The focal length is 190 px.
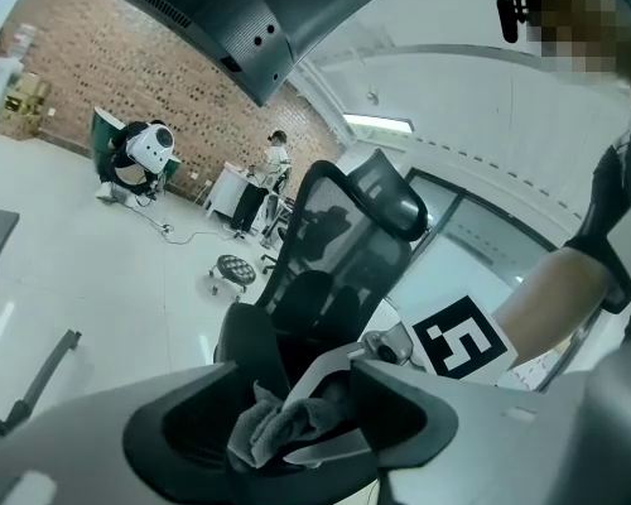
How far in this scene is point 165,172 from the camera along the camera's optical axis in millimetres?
1948

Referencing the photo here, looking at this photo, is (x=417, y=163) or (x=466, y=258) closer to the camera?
(x=466, y=258)

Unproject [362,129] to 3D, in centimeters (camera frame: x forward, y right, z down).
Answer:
(335.8, 93.6, -236.7)

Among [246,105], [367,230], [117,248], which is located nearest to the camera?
[367,230]

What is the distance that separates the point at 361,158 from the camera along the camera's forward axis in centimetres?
357.1

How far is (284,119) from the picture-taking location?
2873mm

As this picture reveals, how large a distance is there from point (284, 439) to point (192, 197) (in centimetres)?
337.2

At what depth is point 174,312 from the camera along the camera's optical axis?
0.918m

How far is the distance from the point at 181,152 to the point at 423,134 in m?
3.642

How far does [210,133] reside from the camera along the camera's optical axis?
7.691ft

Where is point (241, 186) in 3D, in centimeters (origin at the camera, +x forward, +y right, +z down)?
(272.0, -110.5, -103.1)

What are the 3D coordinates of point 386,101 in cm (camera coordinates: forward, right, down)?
(240.5, 108.7, -223.8)

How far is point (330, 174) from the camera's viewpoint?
0.513 m

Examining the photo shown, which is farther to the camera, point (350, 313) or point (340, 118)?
point (340, 118)

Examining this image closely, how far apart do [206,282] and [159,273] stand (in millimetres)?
373

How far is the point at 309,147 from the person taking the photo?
3419mm

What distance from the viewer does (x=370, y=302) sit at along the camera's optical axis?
27.03 inches

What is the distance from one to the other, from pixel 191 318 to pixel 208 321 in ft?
0.390

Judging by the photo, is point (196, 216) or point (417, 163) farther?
point (417, 163)

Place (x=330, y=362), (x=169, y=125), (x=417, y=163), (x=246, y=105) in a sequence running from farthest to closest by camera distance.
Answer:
(x=417, y=163) > (x=246, y=105) > (x=169, y=125) > (x=330, y=362)

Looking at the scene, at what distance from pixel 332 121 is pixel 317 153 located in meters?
0.668

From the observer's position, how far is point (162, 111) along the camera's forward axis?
1783mm

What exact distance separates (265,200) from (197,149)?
1307mm
